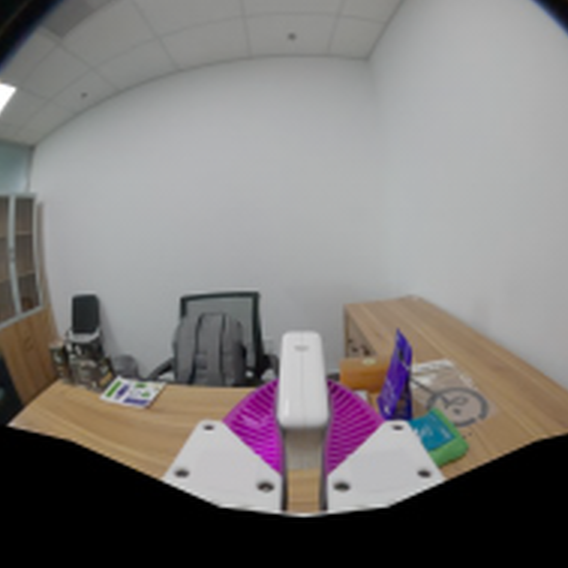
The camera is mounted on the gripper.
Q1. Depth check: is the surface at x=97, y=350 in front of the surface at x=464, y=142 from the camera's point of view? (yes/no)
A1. yes

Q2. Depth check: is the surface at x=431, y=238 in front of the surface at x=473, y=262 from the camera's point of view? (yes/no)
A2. no

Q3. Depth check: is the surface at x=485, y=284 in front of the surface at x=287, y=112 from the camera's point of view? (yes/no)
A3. yes

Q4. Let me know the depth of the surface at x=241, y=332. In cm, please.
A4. The depth of the surface at x=241, y=332 is 117.9 cm.

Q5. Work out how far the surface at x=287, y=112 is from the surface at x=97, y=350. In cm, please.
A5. The surface at x=287, y=112 and the surface at x=97, y=350 sit about 170.3 cm from each other.

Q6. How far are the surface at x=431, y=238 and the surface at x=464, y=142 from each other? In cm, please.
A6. The distance of the surface at x=431, y=238 from the surface at x=464, y=142 is about 53.3 cm.

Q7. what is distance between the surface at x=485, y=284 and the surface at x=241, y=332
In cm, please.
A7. Taking depth into account, the surface at x=485, y=284 and the surface at x=241, y=332 are 105.4 cm apart.

